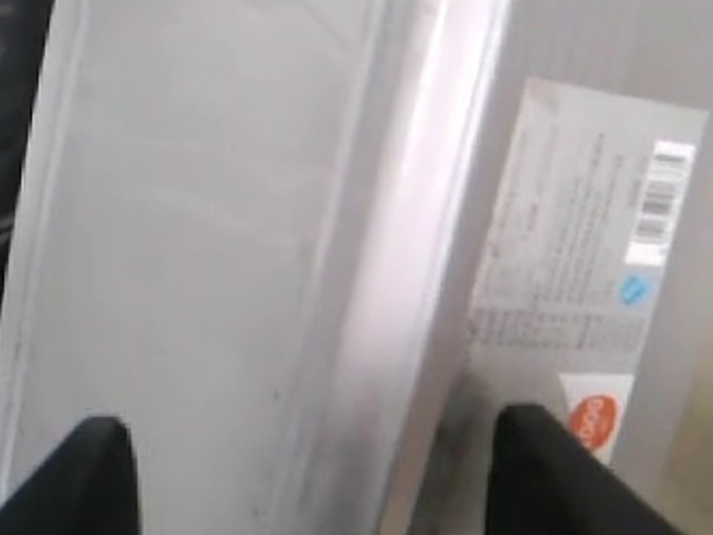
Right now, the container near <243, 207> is 4.4 centimeters from the gripper tips.
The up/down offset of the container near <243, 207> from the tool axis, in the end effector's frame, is 2.2 centimeters up.
